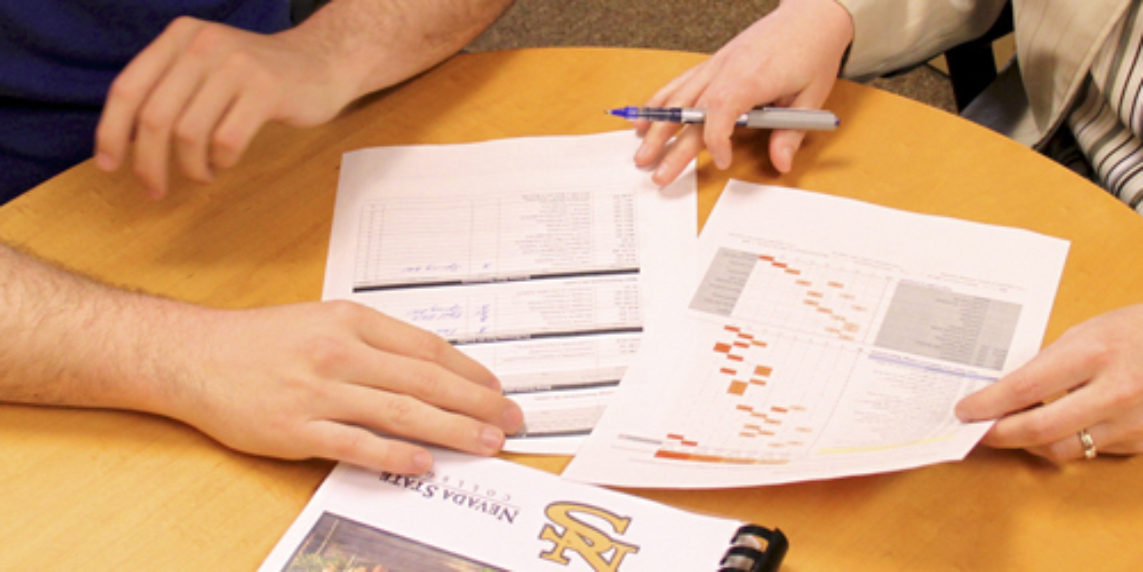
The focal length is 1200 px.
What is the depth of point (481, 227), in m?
0.745
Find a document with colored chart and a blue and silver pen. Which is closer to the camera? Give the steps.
Document with colored chart: at (821, 346), depth ≈ 65.4 cm
Blue and silver pen: at (744, 120), depth ≈ 76.4 cm
Depths: 65.4 < 76.4
Closer to the camera: document with colored chart
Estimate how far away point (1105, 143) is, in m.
0.811
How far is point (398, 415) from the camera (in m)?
0.621
